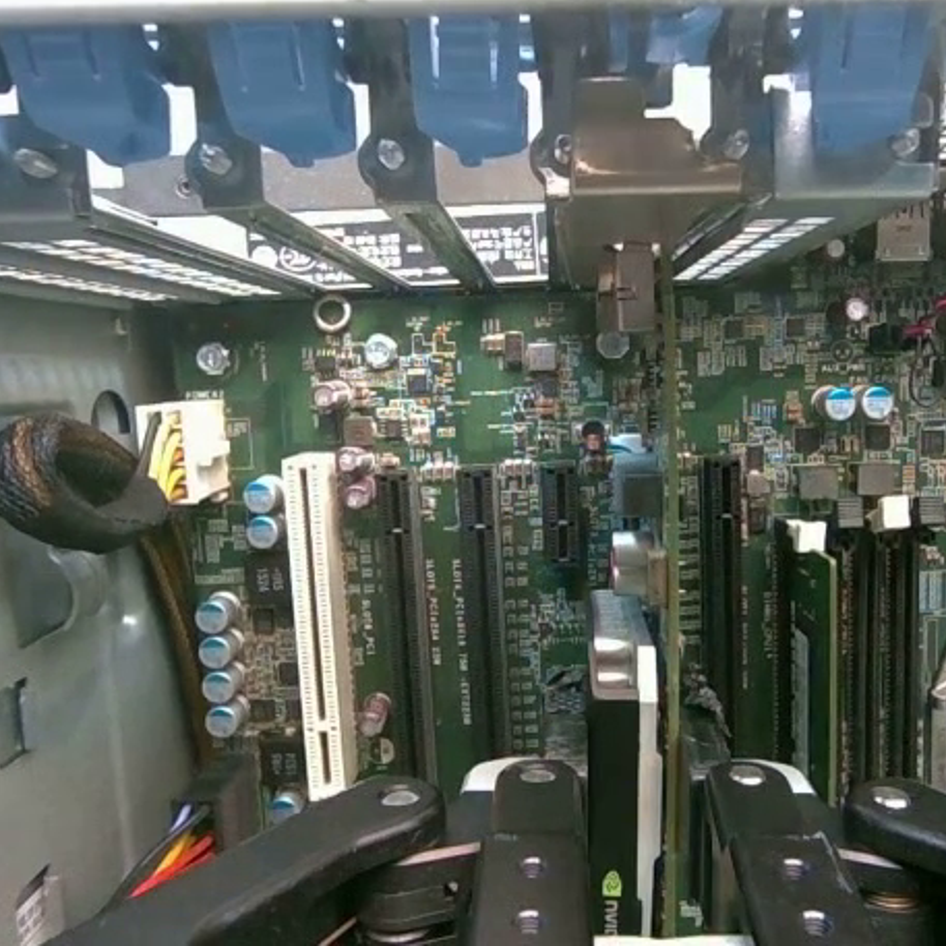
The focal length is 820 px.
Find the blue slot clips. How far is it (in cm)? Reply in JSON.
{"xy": [462, 75], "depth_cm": 8.4}
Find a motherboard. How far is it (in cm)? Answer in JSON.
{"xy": [483, 429], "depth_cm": 20.8}
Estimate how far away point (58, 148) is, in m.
0.093
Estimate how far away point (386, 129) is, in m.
0.093
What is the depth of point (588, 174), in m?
0.096
